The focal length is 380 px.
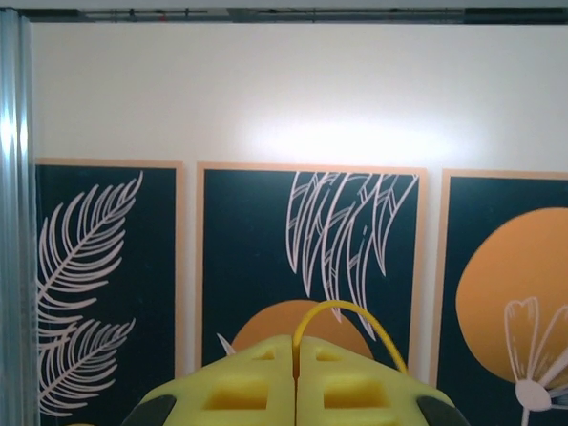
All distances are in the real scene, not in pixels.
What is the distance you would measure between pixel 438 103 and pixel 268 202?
275 mm

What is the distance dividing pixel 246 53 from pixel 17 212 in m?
0.401

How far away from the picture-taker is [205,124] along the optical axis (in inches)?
21.47

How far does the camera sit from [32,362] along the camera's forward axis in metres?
0.579

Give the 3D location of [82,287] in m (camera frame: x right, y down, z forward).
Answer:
(-0.307, 0.113, 0.574)

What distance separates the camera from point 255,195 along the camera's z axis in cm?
54.6

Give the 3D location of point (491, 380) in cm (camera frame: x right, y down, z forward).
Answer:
(30.1, 24.4, 53.7)

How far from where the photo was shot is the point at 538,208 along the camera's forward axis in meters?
0.518

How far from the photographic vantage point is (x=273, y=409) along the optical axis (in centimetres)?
6.1

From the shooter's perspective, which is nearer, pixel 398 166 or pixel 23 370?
pixel 398 166

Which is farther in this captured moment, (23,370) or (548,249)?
(23,370)

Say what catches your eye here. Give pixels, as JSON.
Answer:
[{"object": "yellow wire", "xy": [363, 310]}]

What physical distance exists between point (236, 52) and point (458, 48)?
1.013 ft

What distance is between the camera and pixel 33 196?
564mm

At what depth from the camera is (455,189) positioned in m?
0.525

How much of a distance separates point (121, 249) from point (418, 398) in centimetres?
56.8

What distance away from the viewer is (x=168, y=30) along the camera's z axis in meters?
0.542
